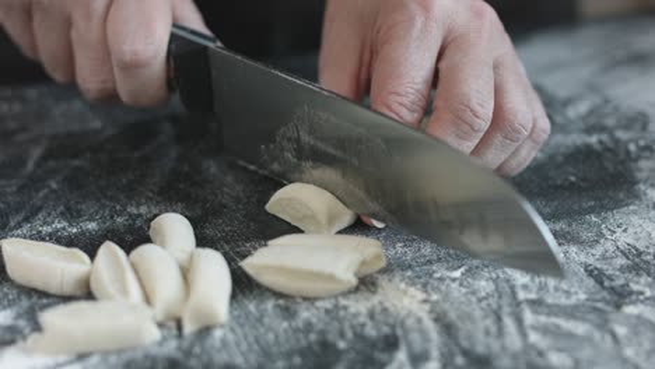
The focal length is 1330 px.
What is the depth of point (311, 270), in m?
0.520
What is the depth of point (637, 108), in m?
0.694
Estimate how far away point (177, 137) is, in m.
0.676
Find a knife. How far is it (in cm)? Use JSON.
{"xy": [358, 157], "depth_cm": 55.6}
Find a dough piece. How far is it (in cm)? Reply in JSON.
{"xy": [93, 327], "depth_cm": 49.4}
